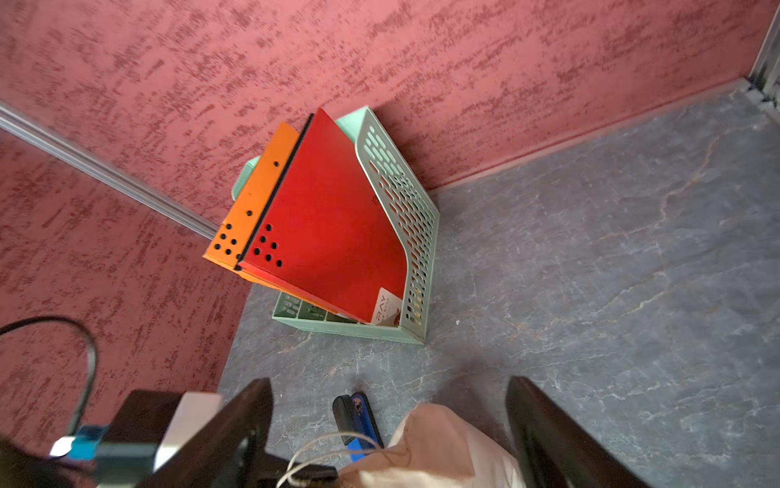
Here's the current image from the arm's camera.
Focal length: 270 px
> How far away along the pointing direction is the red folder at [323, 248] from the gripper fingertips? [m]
0.27
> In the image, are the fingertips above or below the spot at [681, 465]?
above
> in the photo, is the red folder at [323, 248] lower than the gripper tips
no
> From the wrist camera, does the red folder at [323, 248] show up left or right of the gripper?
left
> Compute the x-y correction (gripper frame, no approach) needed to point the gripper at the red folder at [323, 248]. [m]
left 0.09, then down 0.09
